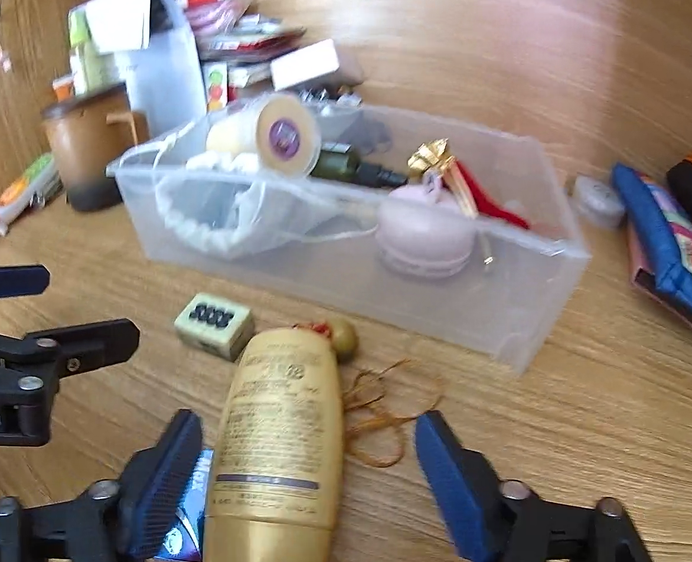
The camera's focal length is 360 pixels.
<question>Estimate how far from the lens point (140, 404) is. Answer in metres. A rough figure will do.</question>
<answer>0.15 m</answer>
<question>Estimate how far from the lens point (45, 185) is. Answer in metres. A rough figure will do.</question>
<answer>0.31 m</answer>
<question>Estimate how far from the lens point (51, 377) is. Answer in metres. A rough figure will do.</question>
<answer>0.08 m</answer>
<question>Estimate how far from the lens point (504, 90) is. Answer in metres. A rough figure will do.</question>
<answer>0.33 m</answer>
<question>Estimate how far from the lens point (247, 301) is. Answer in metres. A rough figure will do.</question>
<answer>0.20 m</answer>
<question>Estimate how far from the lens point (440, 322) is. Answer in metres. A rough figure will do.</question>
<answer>0.18 m</answer>
